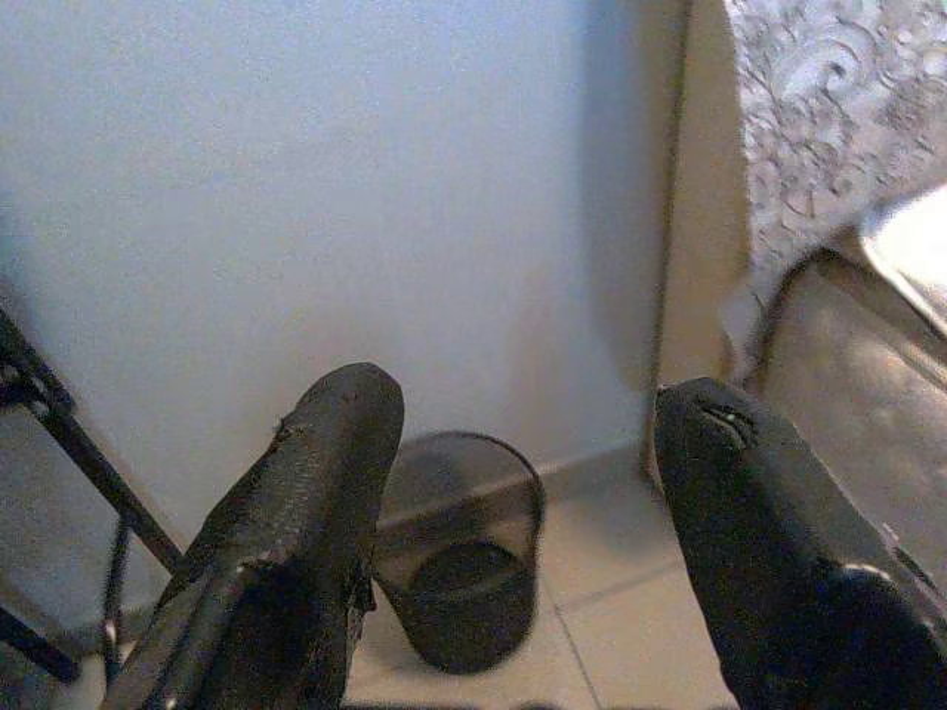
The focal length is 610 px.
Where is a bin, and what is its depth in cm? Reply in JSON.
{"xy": [462, 548], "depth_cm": 91.3}
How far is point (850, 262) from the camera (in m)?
0.54
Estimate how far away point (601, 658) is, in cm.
82.1
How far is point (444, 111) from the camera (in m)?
0.61
